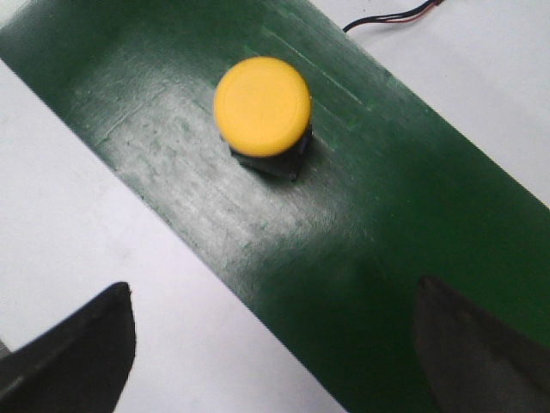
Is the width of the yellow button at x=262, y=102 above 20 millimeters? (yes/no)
Yes
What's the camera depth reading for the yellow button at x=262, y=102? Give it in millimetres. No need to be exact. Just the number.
159
